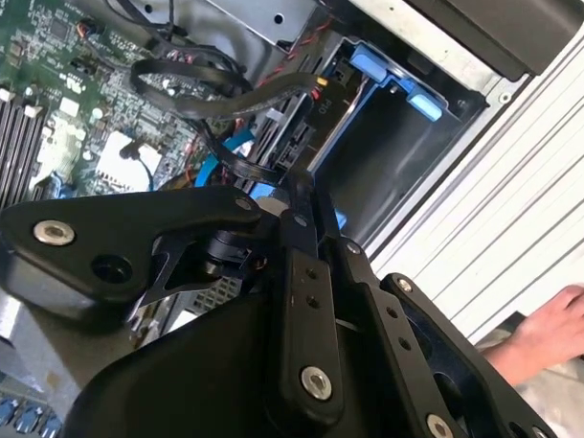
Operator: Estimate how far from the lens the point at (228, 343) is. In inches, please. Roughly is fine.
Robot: ~3 inches
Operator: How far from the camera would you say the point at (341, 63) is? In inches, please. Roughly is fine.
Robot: ~7 inches
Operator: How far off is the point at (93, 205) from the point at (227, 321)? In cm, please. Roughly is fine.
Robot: ~4 centimetres
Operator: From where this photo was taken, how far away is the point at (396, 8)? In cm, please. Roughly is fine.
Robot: ~14 centimetres
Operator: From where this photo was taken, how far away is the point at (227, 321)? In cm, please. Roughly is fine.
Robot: ~8 centimetres
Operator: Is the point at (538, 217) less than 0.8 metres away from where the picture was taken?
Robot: yes
